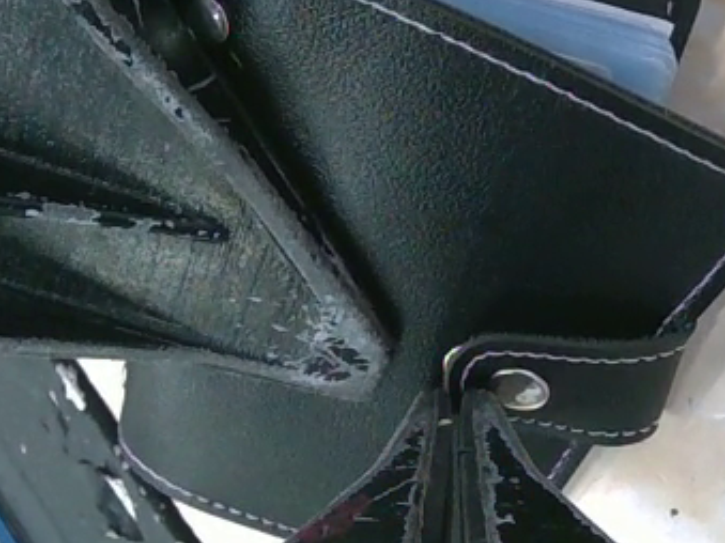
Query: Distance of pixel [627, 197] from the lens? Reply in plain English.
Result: Roughly 12.3 cm.
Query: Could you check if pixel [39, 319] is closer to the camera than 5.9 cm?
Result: no
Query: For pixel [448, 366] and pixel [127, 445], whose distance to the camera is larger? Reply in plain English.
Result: Pixel [127, 445], I'd say.
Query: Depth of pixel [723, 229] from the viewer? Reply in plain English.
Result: Approximately 12.2 cm.
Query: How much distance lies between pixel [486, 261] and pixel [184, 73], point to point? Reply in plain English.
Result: 4.8 cm or so.
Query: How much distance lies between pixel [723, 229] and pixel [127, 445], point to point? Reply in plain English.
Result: Looks like 11.0 cm.
